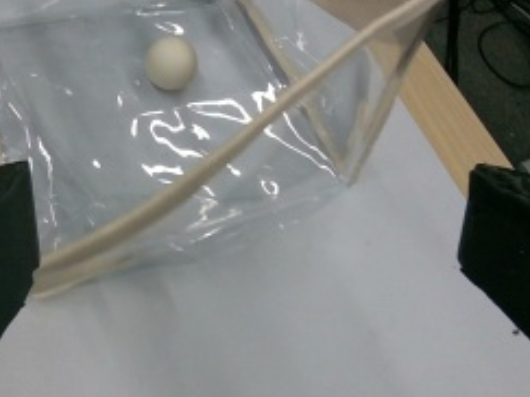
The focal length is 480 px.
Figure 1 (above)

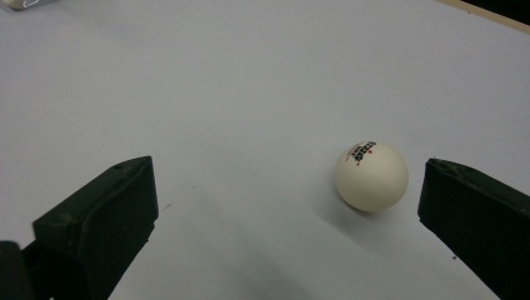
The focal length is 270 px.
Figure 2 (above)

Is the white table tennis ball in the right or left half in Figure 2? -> right
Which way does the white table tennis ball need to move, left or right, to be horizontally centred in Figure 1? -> right
